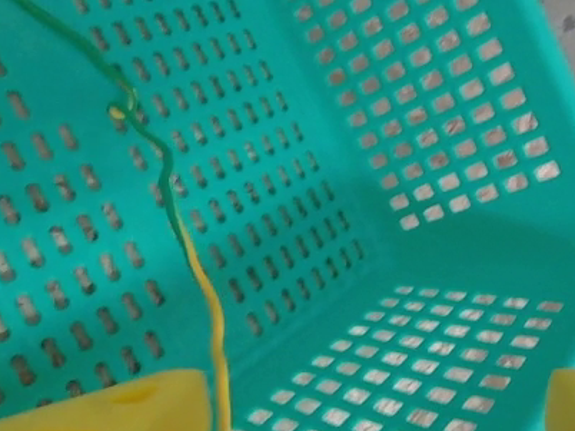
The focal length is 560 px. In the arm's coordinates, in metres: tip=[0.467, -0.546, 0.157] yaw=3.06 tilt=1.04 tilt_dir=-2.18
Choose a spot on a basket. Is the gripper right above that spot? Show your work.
Basket: at (507, 275)
Where the gripper would land: (129, 409)
Gap right in the image ≈ 0.116 m
Gap up in the image ≈ 0.051 m
Image right, in the arm's axes = (cos(yaw), sin(yaw)) = (cos(3.06), sin(3.06)) = (-0.997, 0.082)
Image up, in the arm's axes = (-sin(yaw), cos(yaw)) = (-0.082, -0.997)
Move = gap right × image right + gap up × image up = 0.116 × (-0.997, 0.082) + 0.051 × (-0.082, -0.997) = (-0.120, -0.041) m
New position = tip + move = (0.467, -0.546) + (-0.120, -0.041) = (0.347, -0.587) m
Distance to move = √((-0.120)² + (-0.041)²) = 0.127 m
Lined up (within 0.02 m)? 0.127 ≥ 0.02, so no
